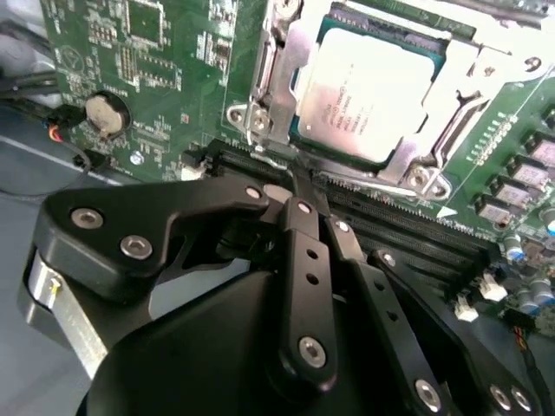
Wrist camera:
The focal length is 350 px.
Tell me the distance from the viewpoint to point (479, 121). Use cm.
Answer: 12.5 centimeters.
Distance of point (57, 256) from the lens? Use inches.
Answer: 2.6 inches.
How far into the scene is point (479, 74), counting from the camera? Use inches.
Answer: 4.4 inches.
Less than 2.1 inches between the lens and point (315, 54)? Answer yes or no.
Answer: No.
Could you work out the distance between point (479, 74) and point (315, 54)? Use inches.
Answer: 2.2 inches.
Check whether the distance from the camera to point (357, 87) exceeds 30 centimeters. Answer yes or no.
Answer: No.
